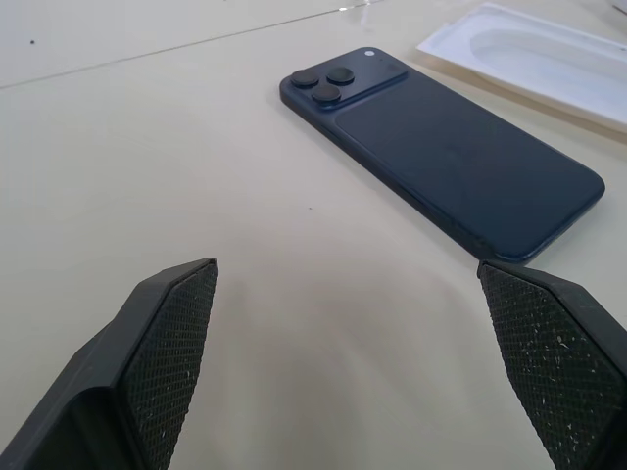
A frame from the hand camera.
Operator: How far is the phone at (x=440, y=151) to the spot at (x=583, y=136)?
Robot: About 90 millimetres
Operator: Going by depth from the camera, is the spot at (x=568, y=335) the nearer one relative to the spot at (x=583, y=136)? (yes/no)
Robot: Yes
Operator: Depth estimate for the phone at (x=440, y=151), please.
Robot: About 181 millimetres
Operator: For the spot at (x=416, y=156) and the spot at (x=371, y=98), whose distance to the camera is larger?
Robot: The spot at (x=371, y=98)
